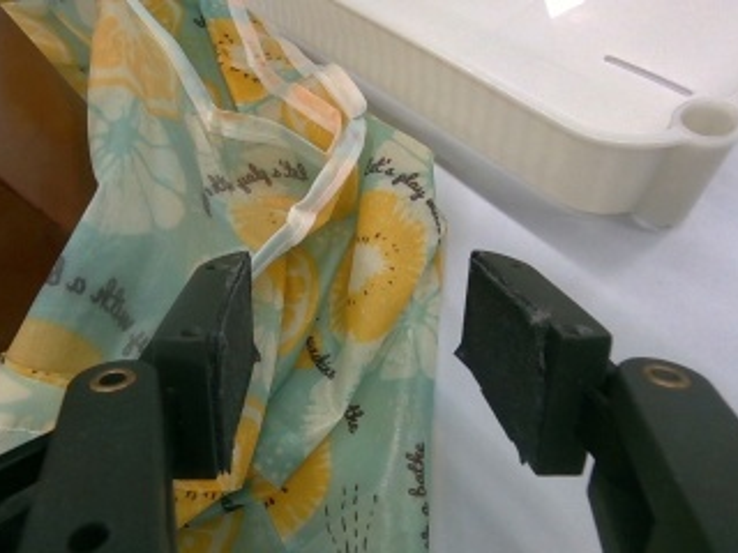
(1) Taking the white plastic tray at (536,127) as the closer one, how much farther is the surface at (704,91)?
Solution: 3.2cm
